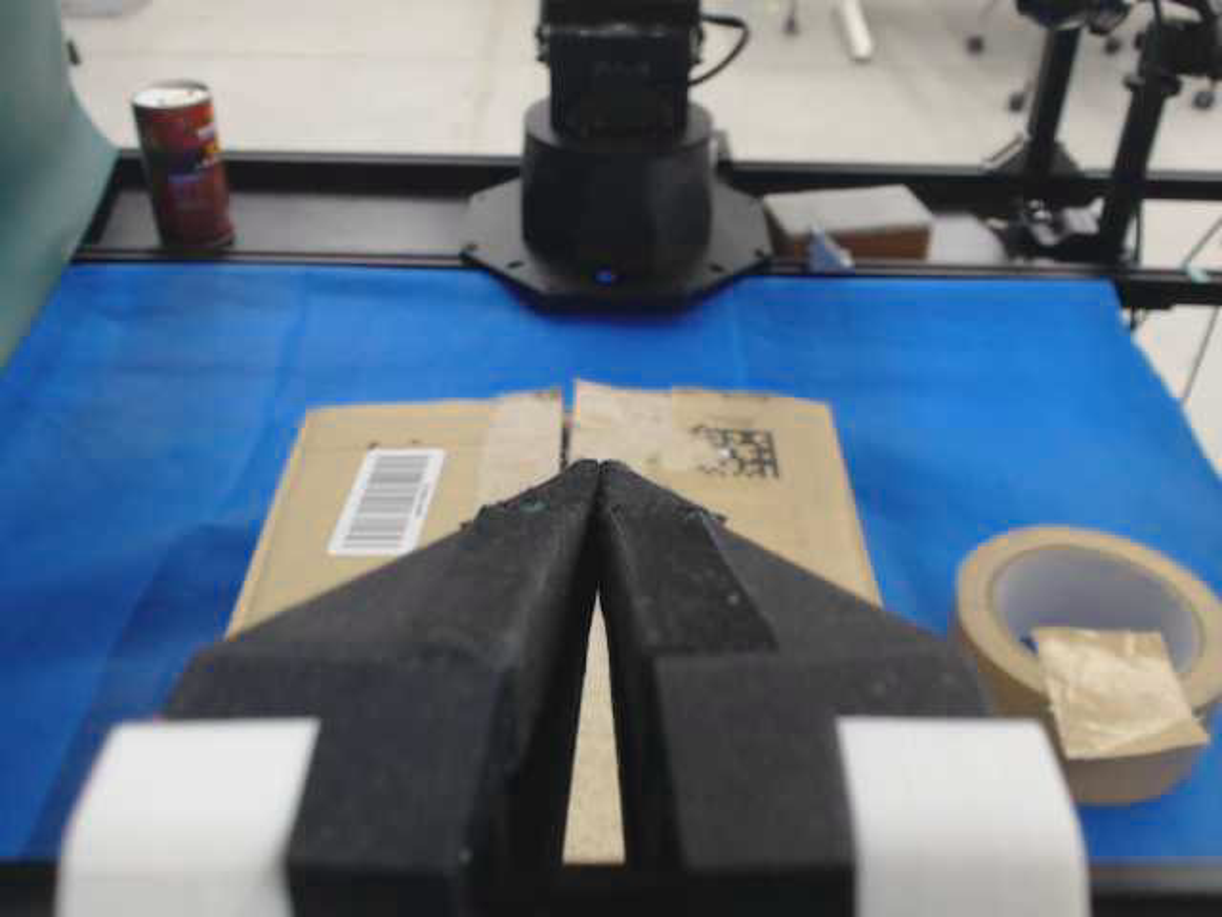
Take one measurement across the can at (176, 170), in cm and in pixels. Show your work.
Real size ≈ 5.2 cm
Opposite edges: (145, 176), (222, 162)
Apparent size = √((222 - 145)² + (176 - 162)²) = 78 px
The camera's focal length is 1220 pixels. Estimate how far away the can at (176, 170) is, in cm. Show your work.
Distance from the camera = focal length × real size / apparent size = 1220 × 5.2 / 78 = 81.3 cm
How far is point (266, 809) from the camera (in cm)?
6.3
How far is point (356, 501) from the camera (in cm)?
42.5
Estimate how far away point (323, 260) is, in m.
0.802
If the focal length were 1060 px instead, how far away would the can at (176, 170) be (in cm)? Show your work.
Distance from the camera = focal length × real size / apparent size = 1060 × 5.2 / 78 = 70.7 cm
